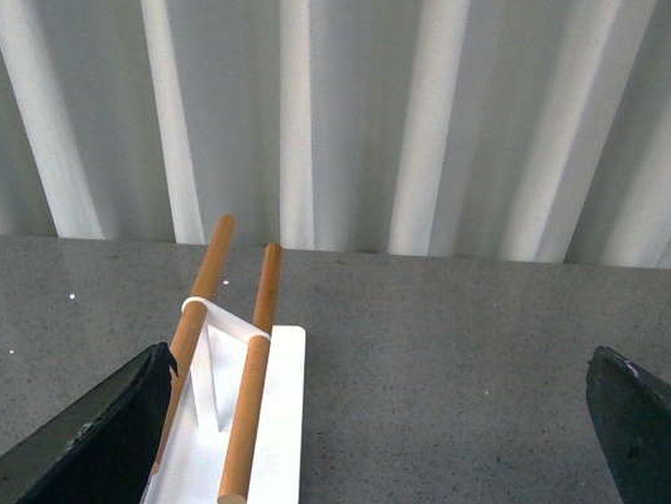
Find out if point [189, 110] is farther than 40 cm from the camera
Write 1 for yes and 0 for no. 1
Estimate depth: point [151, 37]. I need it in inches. 20.4 in
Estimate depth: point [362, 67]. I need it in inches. 21.9 in
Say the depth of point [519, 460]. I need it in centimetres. 40.4 cm
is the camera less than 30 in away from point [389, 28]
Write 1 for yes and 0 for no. 1
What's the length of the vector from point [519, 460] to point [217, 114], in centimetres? 46.7 cm
